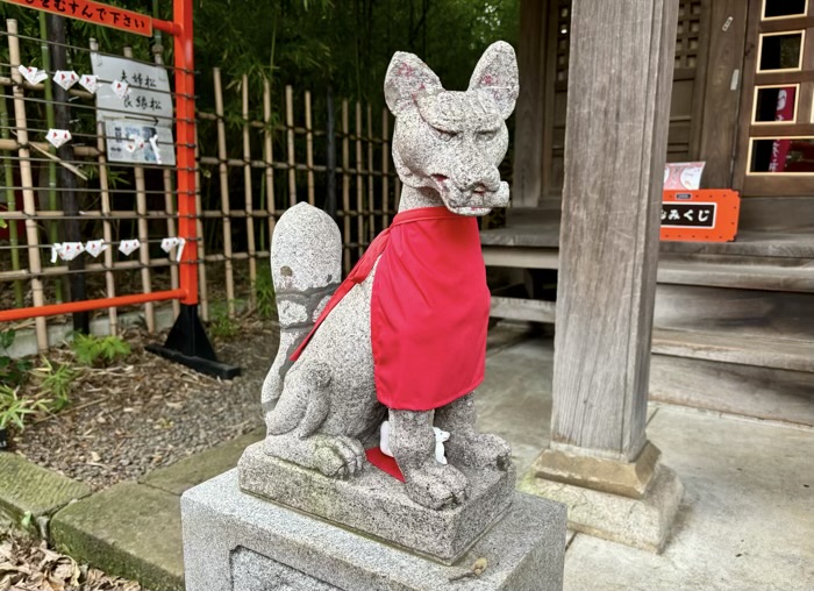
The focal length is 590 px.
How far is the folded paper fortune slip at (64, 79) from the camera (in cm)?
302.3
